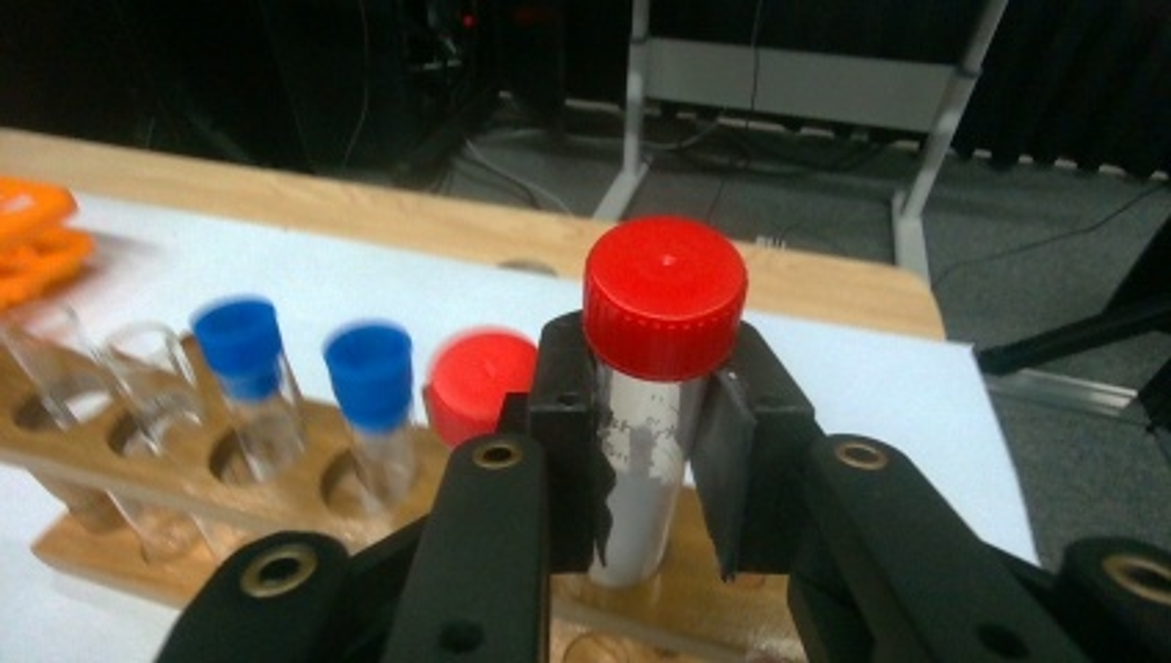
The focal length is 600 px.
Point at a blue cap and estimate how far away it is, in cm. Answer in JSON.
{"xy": [368, 349], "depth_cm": 11.6}
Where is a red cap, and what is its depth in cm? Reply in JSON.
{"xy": [653, 296], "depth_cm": 7.3}
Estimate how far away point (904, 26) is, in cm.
155.5
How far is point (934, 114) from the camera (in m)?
1.397
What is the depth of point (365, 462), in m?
0.129
